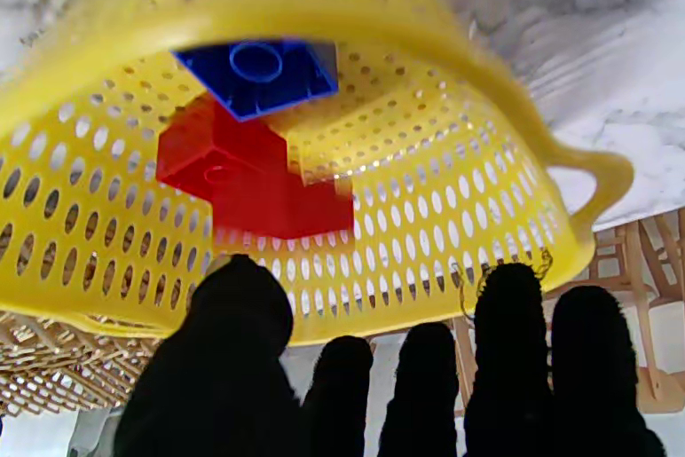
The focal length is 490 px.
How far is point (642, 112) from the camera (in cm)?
19.6
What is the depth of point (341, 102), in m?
0.169
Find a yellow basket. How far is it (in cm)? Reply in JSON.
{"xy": [27, 222], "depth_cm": 14.8}
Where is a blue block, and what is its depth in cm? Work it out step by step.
Location: (263, 75)
Edge pixels: (205, 86), (335, 69)
Apparent size = sqrt((335 - 205)**2 + (86 - 69)**2) = 131 px
True size ~ 3.5 cm
Depth = focal length * true size / apparent size = 490 * 3.5 / 131 = 13.1 cm
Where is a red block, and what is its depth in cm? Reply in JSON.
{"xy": [220, 153], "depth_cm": 15.7}
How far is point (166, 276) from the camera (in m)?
0.191
